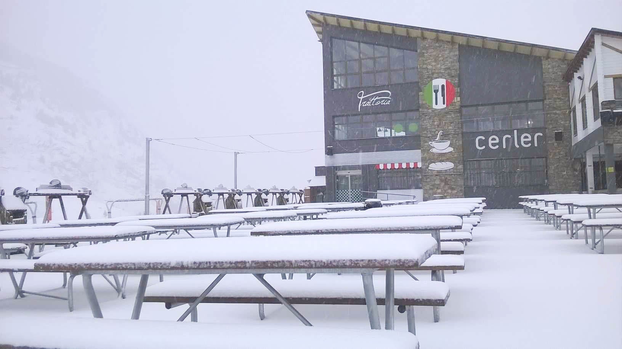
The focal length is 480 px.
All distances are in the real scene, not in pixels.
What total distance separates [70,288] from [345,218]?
2124mm

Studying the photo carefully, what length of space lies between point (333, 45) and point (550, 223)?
44.0ft

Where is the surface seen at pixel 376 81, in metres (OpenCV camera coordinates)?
(2.75, -3.88, 19.94)

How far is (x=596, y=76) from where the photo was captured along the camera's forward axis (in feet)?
46.8

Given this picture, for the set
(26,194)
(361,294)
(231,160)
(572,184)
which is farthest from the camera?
(231,160)

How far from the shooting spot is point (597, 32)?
13.8 m

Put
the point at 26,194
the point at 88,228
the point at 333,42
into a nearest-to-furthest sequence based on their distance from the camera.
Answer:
the point at 88,228 < the point at 26,194 < the point at 333,42

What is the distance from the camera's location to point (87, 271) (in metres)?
1.80

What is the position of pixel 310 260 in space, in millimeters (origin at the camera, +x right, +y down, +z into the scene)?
(-1, 269, 1491)

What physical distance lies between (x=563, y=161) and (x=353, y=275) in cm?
1644

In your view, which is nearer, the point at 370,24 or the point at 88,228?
the point at 88,228

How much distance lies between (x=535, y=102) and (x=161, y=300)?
745 inches

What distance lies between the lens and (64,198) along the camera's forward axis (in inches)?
1834

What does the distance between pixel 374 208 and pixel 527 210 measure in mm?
10417

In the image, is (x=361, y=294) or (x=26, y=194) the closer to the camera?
(x=361, y=294)

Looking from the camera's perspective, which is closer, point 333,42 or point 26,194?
point 26,194

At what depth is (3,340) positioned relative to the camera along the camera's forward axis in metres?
1.38

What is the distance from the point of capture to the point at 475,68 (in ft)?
62.0

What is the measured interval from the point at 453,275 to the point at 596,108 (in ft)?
43.2

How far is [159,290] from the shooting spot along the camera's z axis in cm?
238

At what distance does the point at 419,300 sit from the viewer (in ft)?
6.57

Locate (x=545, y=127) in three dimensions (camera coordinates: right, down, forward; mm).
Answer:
(8899, -1783, 18047)

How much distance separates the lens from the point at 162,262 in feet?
5.36
